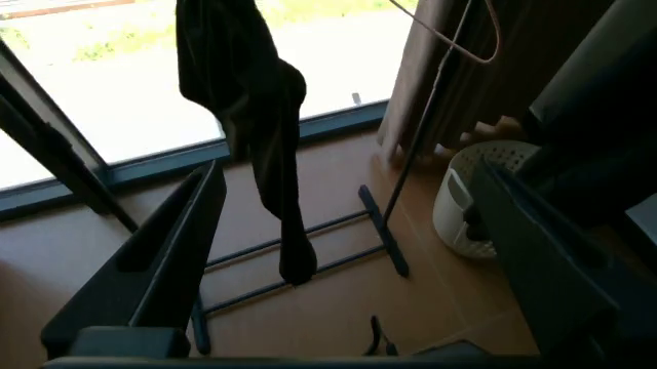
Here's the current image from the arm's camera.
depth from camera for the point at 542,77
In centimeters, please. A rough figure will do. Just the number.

117

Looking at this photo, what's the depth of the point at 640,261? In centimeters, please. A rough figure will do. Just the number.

131

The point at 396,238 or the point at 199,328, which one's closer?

point at 199,328

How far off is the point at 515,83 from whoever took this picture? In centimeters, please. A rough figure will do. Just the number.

117

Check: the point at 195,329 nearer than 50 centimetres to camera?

No

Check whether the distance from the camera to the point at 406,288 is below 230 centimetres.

Yes

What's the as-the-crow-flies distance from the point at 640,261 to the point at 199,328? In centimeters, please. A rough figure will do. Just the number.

169

